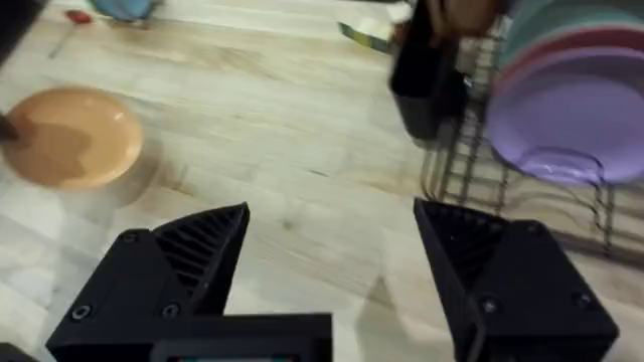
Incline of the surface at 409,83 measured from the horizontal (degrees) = 81
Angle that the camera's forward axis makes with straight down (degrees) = 27
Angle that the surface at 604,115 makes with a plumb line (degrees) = 24
